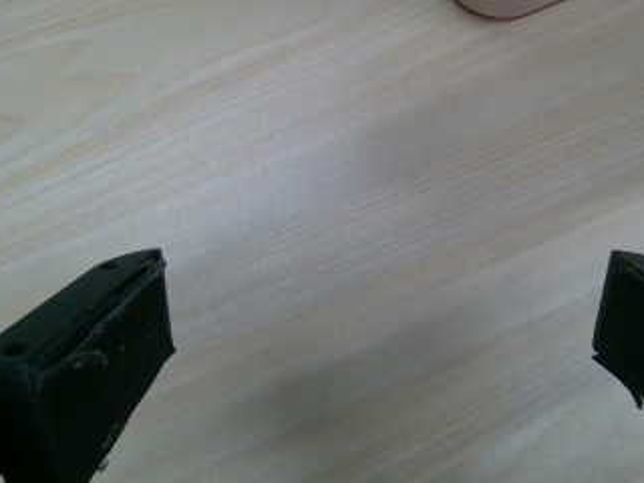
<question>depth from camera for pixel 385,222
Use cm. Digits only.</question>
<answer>13.8</answer>
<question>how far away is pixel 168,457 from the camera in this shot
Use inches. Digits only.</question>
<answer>5.0</answer>
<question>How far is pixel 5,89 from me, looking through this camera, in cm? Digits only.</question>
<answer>16.2</answer>
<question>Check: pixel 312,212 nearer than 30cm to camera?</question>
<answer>yes</answer>
